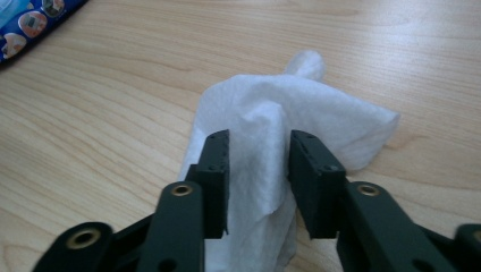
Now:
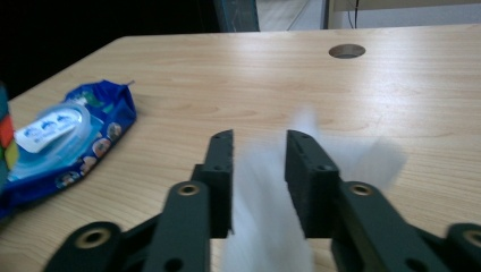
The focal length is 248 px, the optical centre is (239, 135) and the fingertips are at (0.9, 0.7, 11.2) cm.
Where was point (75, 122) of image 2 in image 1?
out of view
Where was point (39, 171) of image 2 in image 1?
out of view
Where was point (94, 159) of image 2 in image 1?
[23, 39]
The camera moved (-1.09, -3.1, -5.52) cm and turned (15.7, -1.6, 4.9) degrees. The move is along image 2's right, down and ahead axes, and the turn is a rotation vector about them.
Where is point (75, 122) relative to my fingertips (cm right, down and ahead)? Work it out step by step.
Match in image 1: out of view, so can't triangulate
Depth ≈ 28.7 cm
Right of the camera ≈ -19.2 cm
Down from the camera ≈ -1.5 cm
From the fingertips = (right, down, depth) - fingertips = (-19.2, -1.5, 28.7) - (0.9, 0.7, 11.2) = (-20.1, -2.2, 17.5) cm
Between the fingers? no
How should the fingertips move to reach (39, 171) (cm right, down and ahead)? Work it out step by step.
Match in image 1: out of view, so can't triangulate
Depth ≈ 25.4 cm
Right of the camera ≈ -20.8 cm
Down from the camera ≈ 3.7 cm
From the fingertips = (right, down, depth) - fingertips = (-20.8, 3.7, 25.4) - (0.9, 0.7, 11.2) = (-21.7, 3.0, 14.2) cm
Between the fingers? no
